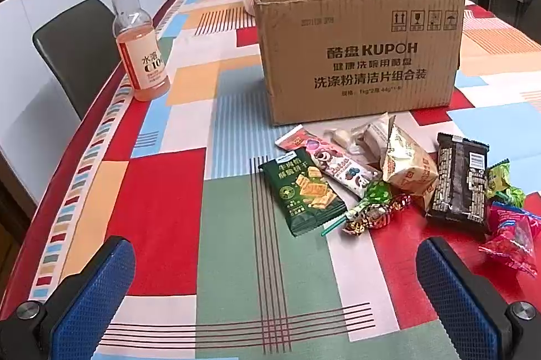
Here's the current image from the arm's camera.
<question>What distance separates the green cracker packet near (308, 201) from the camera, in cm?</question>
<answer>Around 30.0 centimetres</answer>
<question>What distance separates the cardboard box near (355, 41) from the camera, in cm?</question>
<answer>Around 33.9 centimetres</answer>
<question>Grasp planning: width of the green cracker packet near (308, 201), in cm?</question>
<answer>Around 4.8 centimetres</answer>
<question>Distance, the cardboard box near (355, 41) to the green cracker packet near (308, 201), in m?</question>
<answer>Around 0.172 metres</answer>
